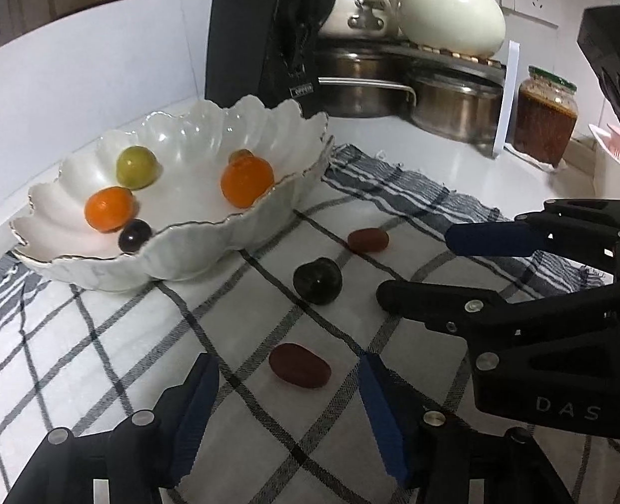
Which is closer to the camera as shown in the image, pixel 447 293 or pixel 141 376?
pixel 447 293

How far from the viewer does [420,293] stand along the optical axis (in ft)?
0.400

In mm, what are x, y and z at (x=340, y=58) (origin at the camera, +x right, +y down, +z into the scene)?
(50, -286, 388)

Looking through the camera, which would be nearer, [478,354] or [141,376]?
[478,354]

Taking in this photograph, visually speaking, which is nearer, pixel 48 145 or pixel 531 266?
pixel 531 266

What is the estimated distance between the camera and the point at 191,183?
0.965 ft

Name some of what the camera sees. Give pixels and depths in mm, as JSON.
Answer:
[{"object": "red date", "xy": [299, 365], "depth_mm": 142}]

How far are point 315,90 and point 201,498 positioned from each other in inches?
16.38

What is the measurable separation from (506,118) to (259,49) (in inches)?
12.02

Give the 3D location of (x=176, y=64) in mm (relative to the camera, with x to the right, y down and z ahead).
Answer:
(-189, -283, 362)

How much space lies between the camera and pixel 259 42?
27.6cm

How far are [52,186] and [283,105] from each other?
252 mm

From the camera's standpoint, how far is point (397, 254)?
217 millimetres

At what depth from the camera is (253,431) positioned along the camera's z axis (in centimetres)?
12.6

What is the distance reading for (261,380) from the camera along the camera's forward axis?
0.148 meters

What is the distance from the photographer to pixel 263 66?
295mm

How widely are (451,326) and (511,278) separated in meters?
0.133

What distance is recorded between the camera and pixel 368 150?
0.357m
